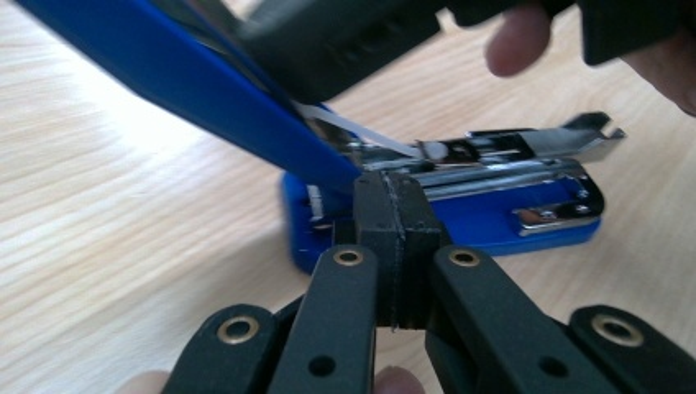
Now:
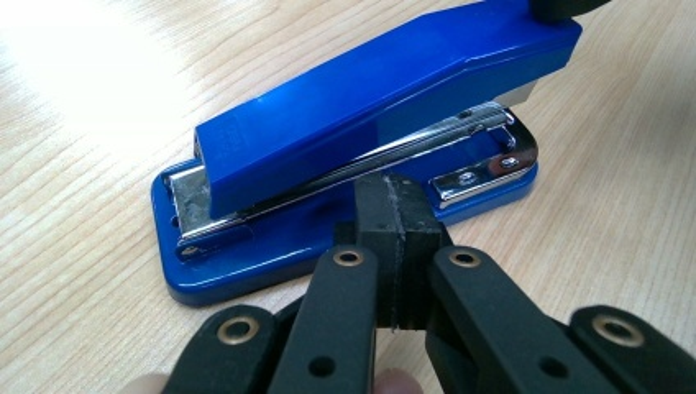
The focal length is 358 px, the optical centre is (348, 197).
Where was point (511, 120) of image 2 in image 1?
[584, 176]
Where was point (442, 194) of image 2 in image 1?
[523, 224]
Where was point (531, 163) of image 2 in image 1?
[597, 212]
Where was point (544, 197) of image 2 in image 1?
[600, 242]
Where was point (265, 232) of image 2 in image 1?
hidden
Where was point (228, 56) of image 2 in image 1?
hidden
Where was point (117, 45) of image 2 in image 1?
hidden
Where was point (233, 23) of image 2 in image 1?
hidden
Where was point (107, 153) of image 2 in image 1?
hidden
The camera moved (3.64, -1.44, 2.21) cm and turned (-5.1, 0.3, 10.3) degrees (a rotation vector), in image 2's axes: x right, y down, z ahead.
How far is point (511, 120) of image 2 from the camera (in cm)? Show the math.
Match in image 1: (584, 176)
Lens distortion: small
Corrected for the turn = (584, 176) rotated by (5.1, -0.3, -10.3) degrees = (574, 102)
Disparity in x = 574 - 511 = 63 px
Pixels from centre = 574 - 348 = 226 px
Depth = (focal length * move right - pixels from centre * move ahead) / disparity = (358 * 3.64 - 226 * 2.21) / 63 = (1303.12 - 499.46) / 63 = 803.66 / 63 = 12.8 cm
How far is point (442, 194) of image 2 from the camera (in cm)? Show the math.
Match in image 1: (523, 224)
Lens distortion: small
Corrected for the turn = (523, 224) rotated by (5.1, -0.3, -10.3) degrees = (520, 161)
Disparity in x = 520 - 442 = 78 px
Pixels from centre = 520 - 348 = 172 px
Depth = (focal length * move right - pixels from centre * move ahead) / disparity = (358 * 3.64 - 172 * 2.21) / 78 = (1303.12 - 380.12) / 78 = 923 / 78 = 11.8 cm
